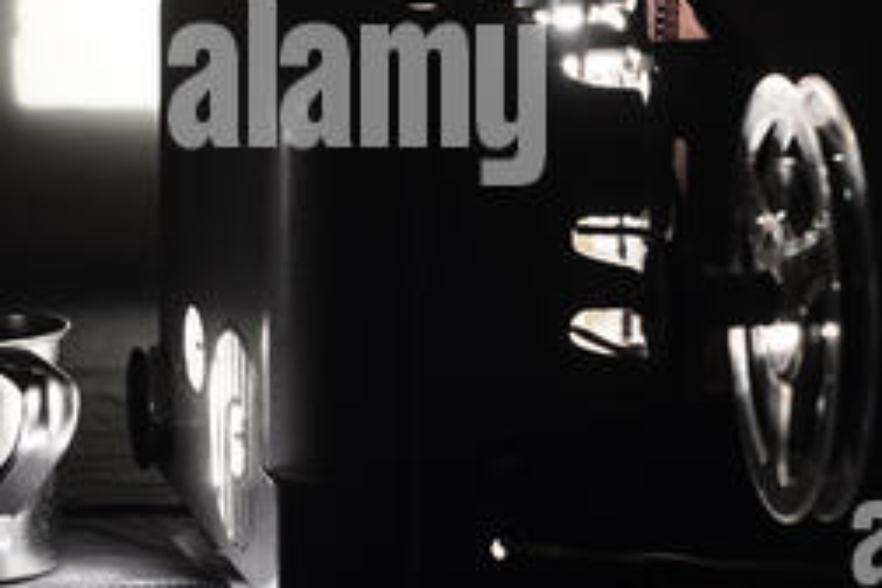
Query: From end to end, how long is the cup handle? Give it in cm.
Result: roughly 5.1 cm
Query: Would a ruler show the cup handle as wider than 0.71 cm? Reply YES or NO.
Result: YES
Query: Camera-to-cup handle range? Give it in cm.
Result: roughly 100.8 cm
